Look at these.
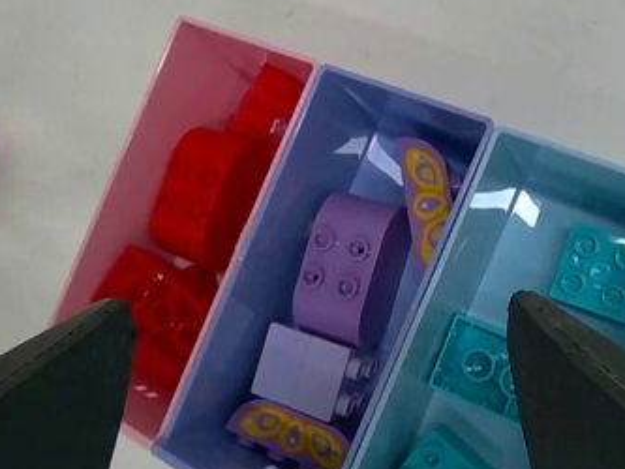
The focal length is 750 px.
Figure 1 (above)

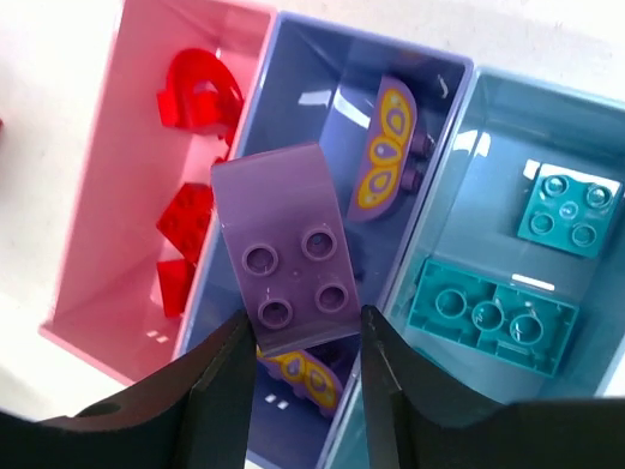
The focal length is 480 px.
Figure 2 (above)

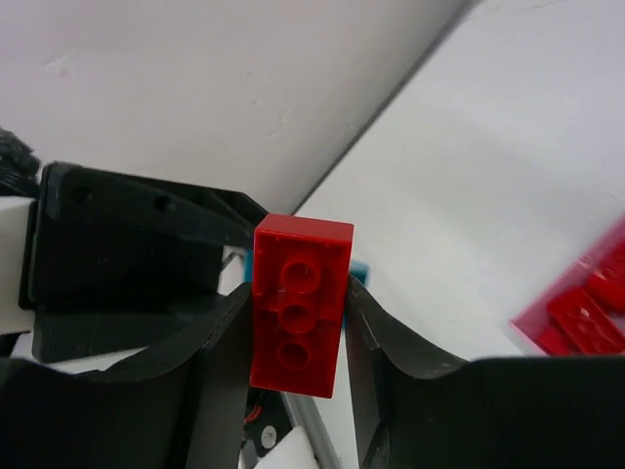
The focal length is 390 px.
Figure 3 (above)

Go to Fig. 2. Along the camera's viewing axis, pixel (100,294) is 248 millimeters out.
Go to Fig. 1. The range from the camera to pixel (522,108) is 327 millimeters.
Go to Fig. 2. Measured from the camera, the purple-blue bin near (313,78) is 212 millimeters away.
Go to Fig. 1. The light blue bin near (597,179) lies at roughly 260 millimeters from the camera.
